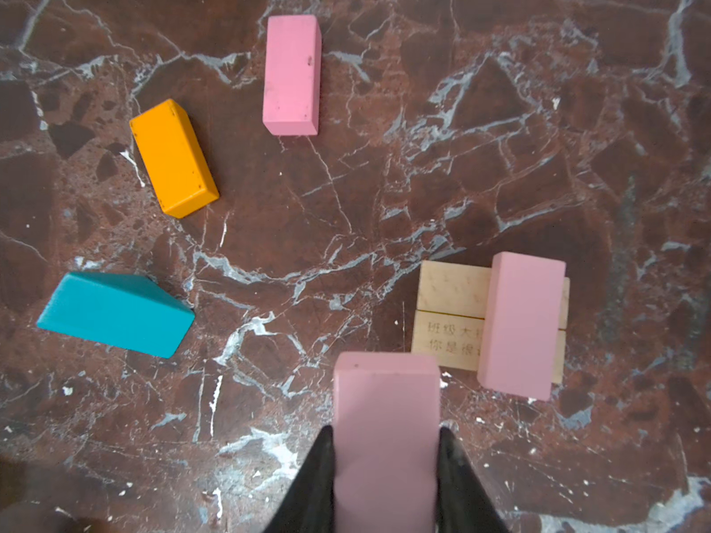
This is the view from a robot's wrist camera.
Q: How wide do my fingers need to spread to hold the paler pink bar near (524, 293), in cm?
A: About 3.3 centimeters.
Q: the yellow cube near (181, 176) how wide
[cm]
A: Something like 3.1 centimeters.
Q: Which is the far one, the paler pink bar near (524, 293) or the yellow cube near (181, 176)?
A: Farther: the yellow cube
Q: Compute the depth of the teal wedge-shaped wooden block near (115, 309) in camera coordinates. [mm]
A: Around 157 millimeters.
